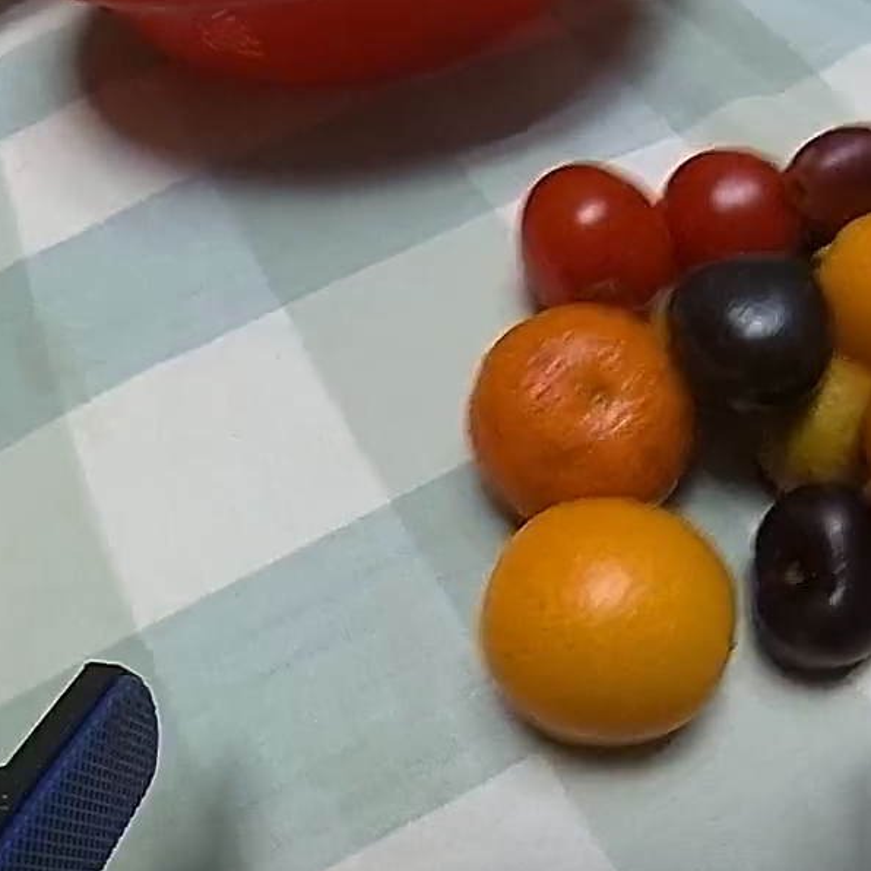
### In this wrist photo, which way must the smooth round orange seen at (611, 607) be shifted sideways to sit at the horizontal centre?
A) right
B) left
B

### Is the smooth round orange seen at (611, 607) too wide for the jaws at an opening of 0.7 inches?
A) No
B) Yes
B

